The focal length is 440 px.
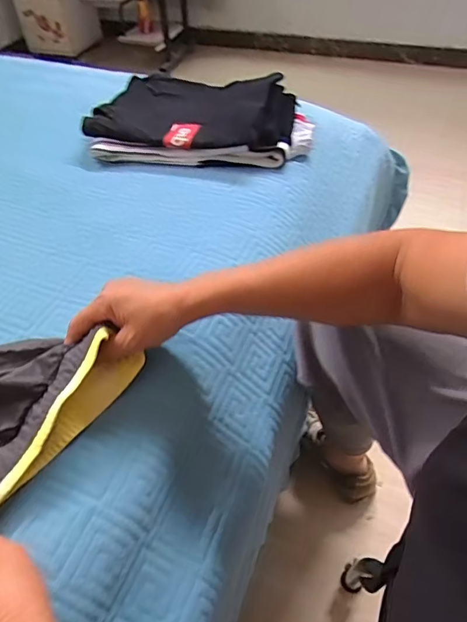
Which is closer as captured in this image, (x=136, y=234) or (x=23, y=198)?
(x=136, y=234)

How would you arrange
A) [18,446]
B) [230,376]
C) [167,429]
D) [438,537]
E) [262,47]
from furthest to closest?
[262,47], [230,376], [167,429], [18,446], [438,537]

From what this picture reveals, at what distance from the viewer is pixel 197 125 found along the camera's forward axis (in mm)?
762

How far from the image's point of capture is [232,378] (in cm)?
52.9

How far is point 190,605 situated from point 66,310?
35.0 centimetres

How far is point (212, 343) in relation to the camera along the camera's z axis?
522 millimetres

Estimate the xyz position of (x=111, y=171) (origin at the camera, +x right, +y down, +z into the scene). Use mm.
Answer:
(-210, -240, 759)

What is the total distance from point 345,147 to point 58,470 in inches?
29.41

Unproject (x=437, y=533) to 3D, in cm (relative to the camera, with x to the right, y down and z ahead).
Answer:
(13.6, 14.9, 29.5)

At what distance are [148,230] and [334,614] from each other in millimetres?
684

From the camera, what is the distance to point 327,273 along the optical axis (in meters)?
0.41

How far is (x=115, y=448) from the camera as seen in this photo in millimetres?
428

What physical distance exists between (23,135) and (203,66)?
1.99 m

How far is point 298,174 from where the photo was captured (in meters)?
0.74

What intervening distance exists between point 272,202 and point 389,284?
32.6cm

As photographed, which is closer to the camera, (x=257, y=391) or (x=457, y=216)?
(x=257, y=391)

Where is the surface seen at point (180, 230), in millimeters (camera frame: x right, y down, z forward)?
(-77, -117, 641)

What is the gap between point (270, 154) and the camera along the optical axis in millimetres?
733

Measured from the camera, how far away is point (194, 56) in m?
2.48

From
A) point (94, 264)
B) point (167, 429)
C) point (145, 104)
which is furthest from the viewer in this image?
point (145, 104)

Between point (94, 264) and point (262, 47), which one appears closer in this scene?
point (94, 264)

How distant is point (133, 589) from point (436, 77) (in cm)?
239.1

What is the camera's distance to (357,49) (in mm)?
2263
